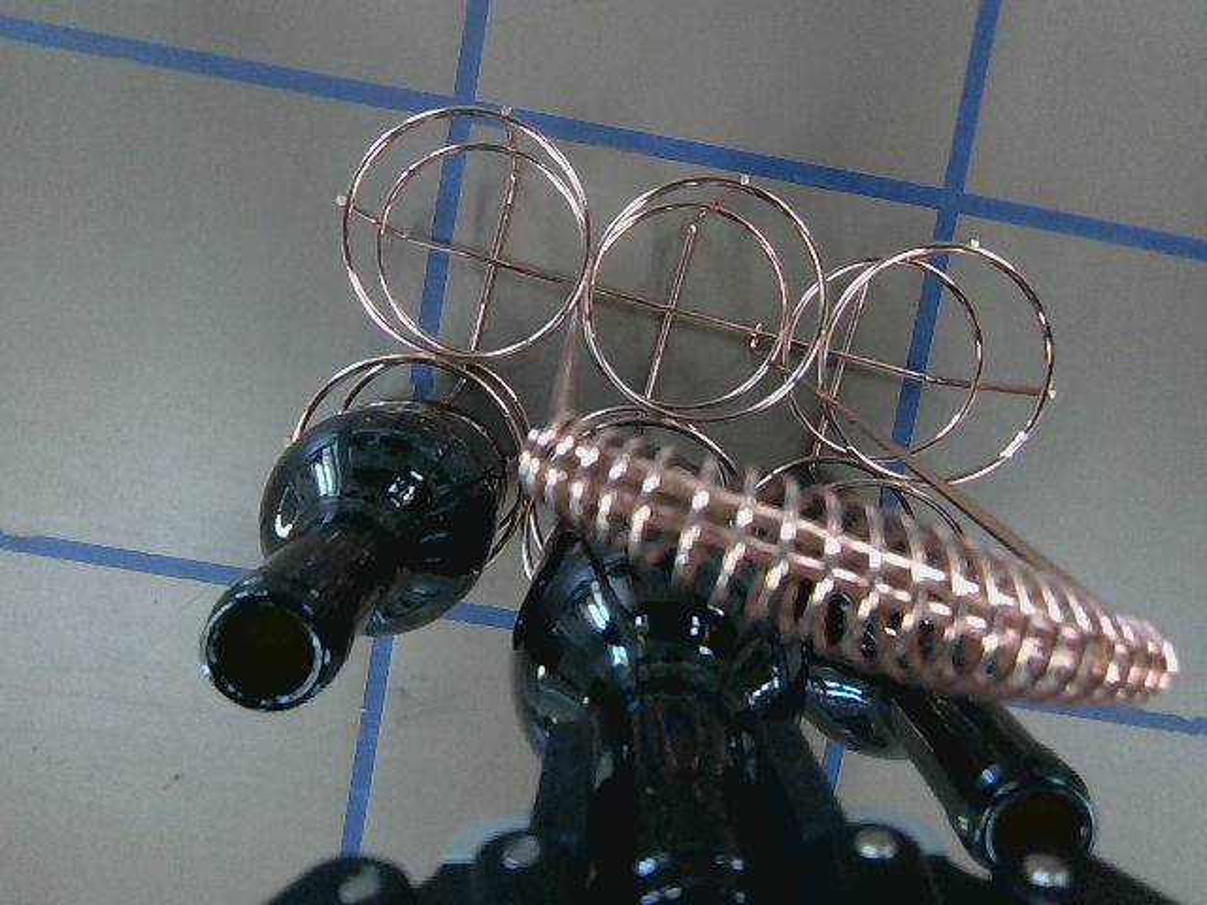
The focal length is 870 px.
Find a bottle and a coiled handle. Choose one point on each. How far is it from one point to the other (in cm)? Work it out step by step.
Bottle: at (380, 508), depth ≈ 23.6 cm
Coiled handle: at (925, 608), depth ≈ 10.9 cm
Gap in the image plane ≈ 10.2 cm
Depth gap = 23.6 - 10.9 = 12.7 cm
Distance = √(gap in the image plane² + depth gap²) = √(10.2² + 12.7²) = 16.3 cm
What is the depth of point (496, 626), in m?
0.438
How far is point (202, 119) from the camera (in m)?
0.402
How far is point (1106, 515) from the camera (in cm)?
43.9
